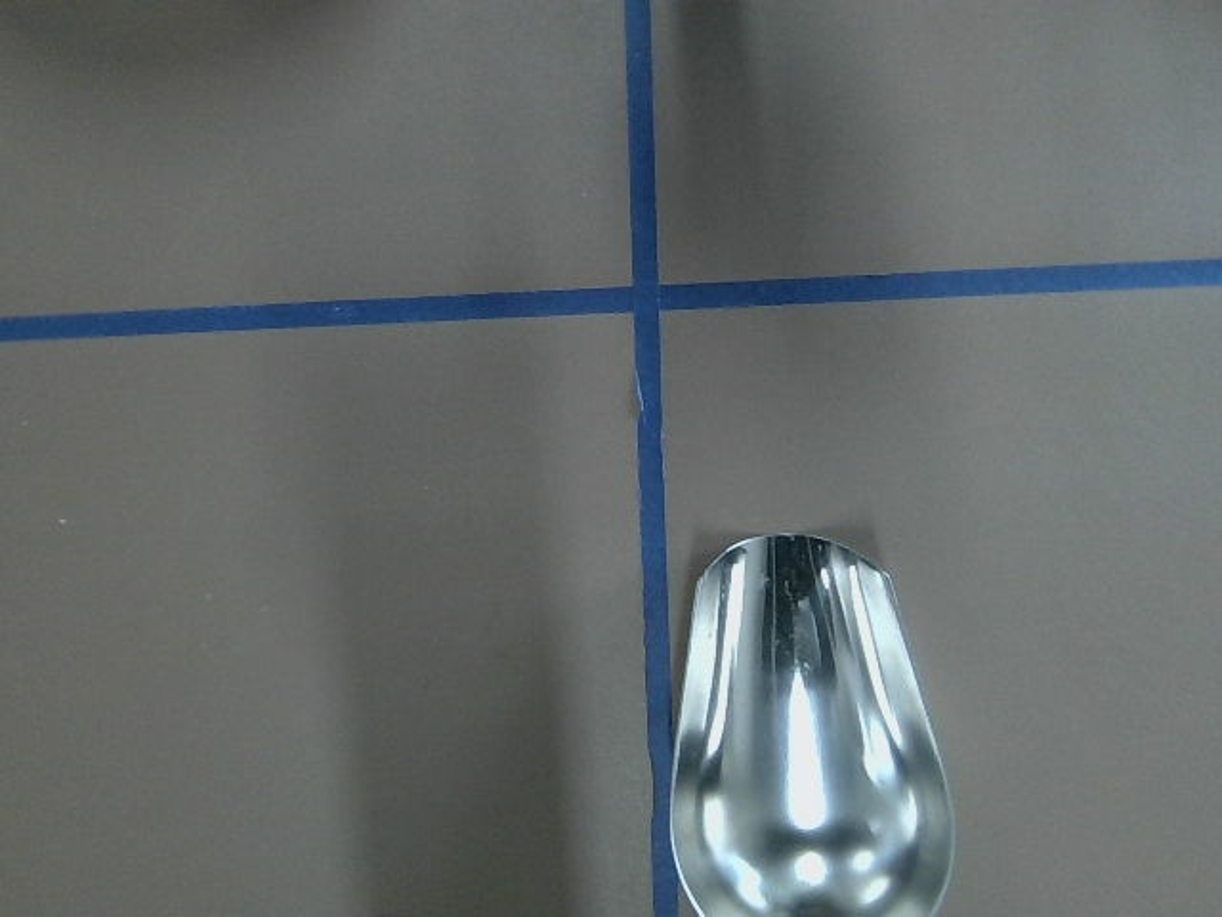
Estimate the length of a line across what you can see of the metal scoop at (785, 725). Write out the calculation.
Real span ≈ 9.2 cm
Endpoints: (678, 725), (928, 725)
Span in the image = 928 - 678 = 250 px
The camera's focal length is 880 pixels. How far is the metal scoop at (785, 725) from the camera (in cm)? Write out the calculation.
Depth = focal length · real span / span in the image = 880 · 9.2 / 250 = 32.4 cm
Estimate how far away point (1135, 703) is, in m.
0.34
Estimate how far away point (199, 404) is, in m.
0.35
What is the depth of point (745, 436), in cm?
34.3
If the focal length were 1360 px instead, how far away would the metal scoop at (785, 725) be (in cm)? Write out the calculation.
Depth = focal length · real span / span in the image = 1360 · 9.2 / 250 = 50.0 cm
